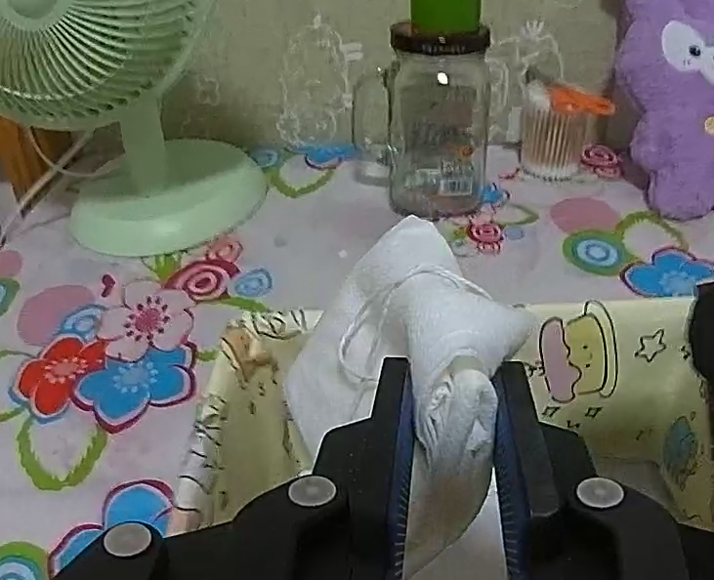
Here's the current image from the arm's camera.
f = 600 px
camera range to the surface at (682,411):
22 cm.
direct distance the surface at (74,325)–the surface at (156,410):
11 cm.
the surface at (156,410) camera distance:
31 cm.
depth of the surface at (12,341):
35 cm.
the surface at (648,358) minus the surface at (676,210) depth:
-20 cm.
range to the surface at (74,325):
37 cm.
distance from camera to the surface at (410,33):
38 cm.
